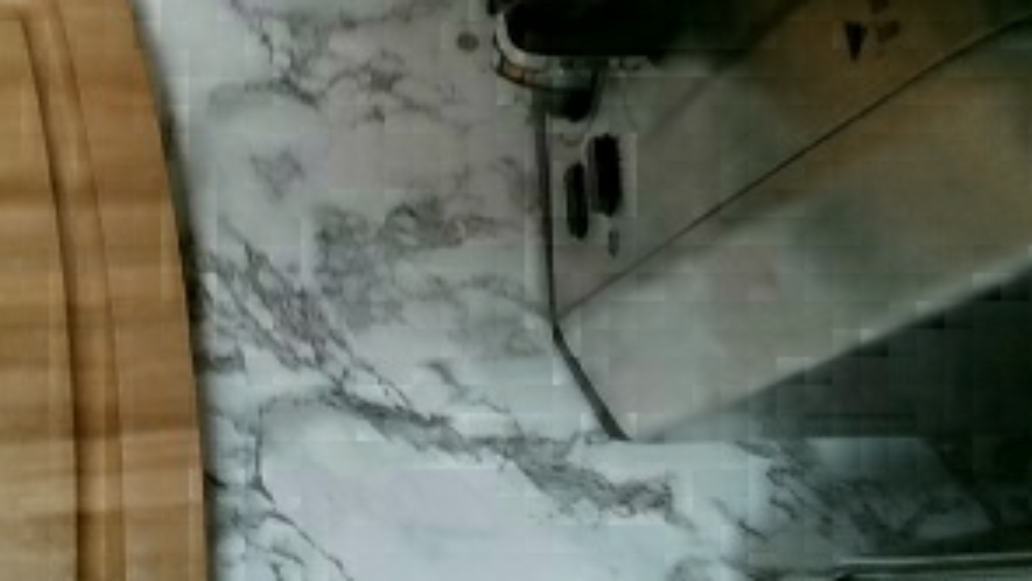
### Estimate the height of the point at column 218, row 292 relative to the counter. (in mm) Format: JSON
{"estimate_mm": 0}

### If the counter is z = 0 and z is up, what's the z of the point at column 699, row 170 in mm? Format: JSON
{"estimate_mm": 95}

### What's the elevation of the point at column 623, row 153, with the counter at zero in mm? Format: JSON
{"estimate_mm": 68}

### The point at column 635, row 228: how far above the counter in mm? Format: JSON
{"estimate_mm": 69}

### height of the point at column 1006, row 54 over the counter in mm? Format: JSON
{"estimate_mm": 156}

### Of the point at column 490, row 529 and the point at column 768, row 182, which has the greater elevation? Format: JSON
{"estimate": "point at column 768, row 182"}

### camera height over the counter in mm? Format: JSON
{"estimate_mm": 254}

